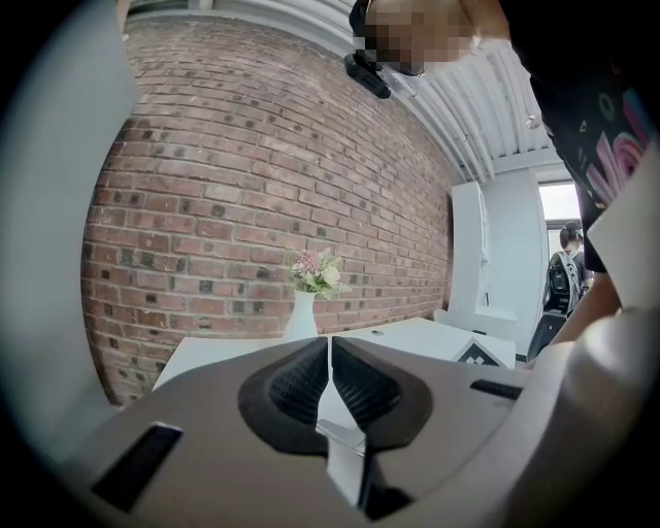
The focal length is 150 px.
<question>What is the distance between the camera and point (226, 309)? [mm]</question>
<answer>about 444 millimetres</answer>
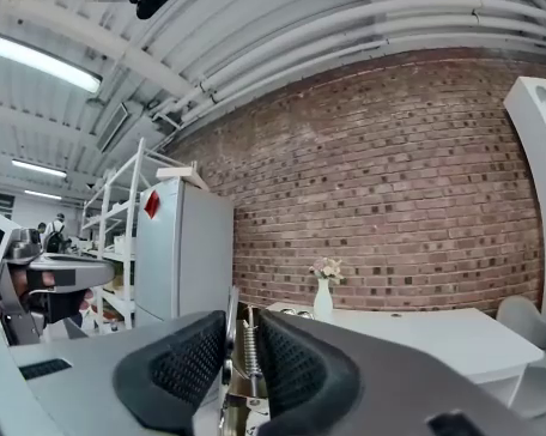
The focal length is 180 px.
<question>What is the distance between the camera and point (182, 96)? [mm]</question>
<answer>about 1704 millimetres</answer>
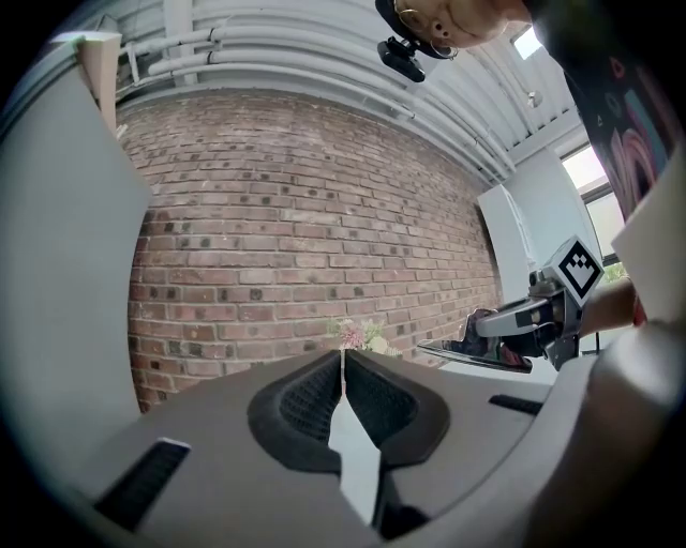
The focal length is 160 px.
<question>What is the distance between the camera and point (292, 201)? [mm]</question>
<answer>about 622 millimetres</answer>
